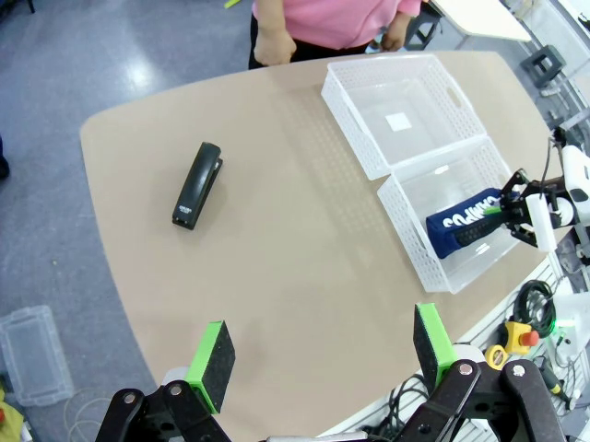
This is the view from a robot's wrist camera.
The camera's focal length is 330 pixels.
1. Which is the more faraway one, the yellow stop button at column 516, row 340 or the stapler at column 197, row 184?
the yellow stop button
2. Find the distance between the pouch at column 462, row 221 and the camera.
49.7 centimetres
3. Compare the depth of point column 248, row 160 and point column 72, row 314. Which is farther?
point column 72, row 314
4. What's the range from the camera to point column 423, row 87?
67.7 centimetres
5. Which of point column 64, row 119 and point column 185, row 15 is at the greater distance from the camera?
point column 185, row 15
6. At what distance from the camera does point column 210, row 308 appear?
43.8 centimetres
